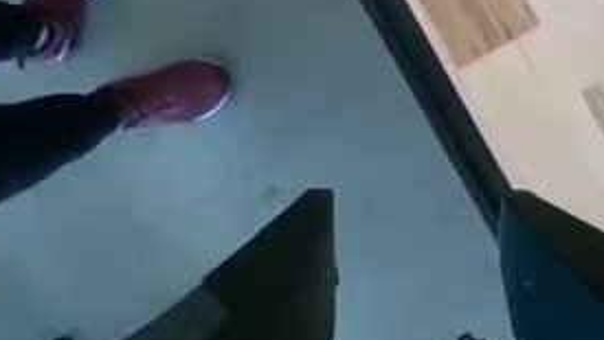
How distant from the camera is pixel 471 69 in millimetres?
346

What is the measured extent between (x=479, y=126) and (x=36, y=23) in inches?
41.94

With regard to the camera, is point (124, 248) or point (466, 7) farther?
point (124, 248)

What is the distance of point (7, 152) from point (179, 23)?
432mm

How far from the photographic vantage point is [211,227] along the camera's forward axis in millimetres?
1326

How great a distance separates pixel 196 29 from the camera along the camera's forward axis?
1245mm

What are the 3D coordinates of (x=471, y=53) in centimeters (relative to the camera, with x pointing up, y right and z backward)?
(5.8, 8.4, -34.4)

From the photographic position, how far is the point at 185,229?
1349 mm

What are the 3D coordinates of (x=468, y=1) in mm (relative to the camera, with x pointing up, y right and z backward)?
(83, 82, -339)

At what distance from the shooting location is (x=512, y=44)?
0.337 metres

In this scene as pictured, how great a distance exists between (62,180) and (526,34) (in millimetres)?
1236

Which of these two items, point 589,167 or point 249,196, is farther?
point 249,196

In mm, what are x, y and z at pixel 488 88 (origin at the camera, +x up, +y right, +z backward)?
(40, 93, -346)

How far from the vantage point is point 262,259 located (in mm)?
81

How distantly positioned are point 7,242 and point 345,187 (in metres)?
0.745

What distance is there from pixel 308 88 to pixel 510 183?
86.0cm

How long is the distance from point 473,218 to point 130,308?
697 millimetres

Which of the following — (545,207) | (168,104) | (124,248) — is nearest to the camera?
(545,207)

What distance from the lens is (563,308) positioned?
80mm

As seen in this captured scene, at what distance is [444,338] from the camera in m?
1.215

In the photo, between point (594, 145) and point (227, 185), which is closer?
point (594, 145)

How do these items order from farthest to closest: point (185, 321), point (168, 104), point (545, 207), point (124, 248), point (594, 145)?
point (124, 248) → point (168, 104) → point (594, 145) → point (545, 207) → point (185, 321)

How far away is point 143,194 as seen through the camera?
136.3 centimetres
